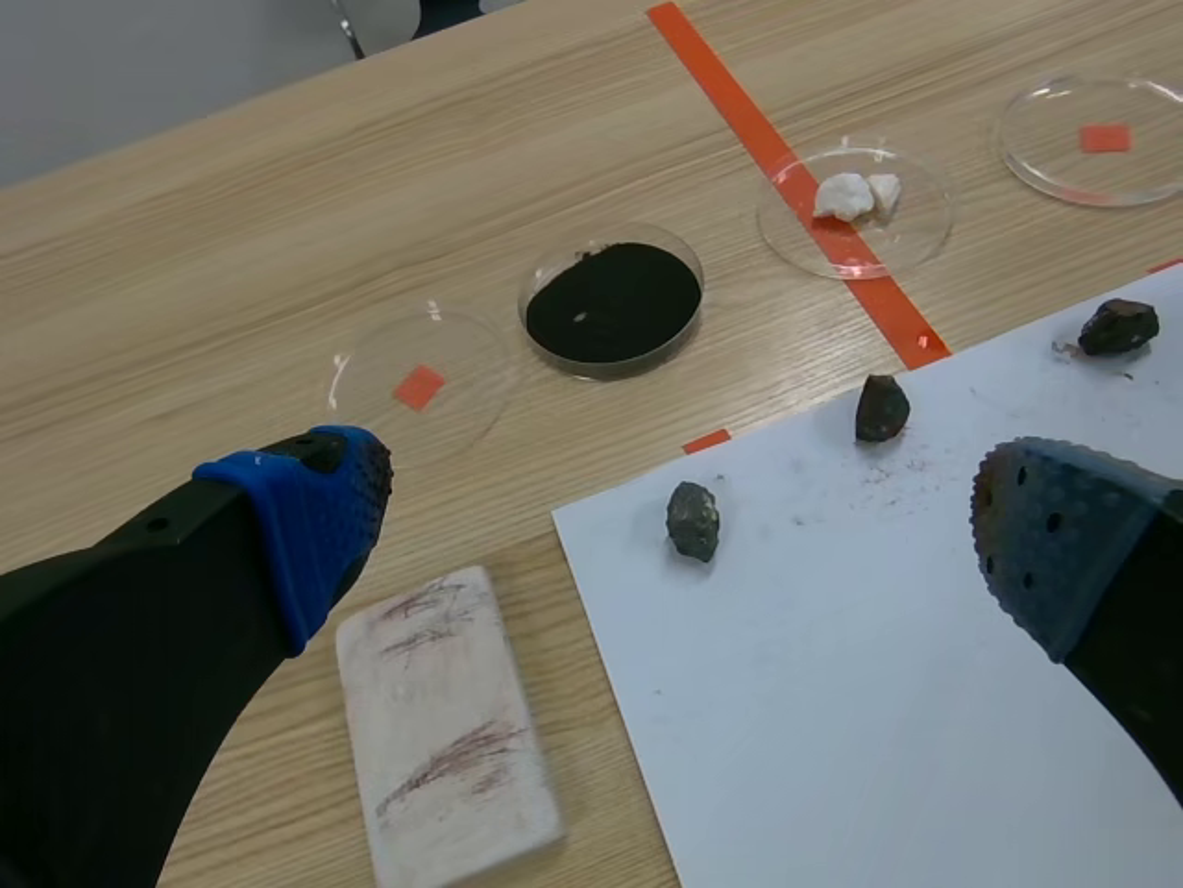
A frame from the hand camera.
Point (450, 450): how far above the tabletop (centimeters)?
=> ~0.0 centimeters.
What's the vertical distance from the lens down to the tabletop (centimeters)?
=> ~26.4 centimeters.
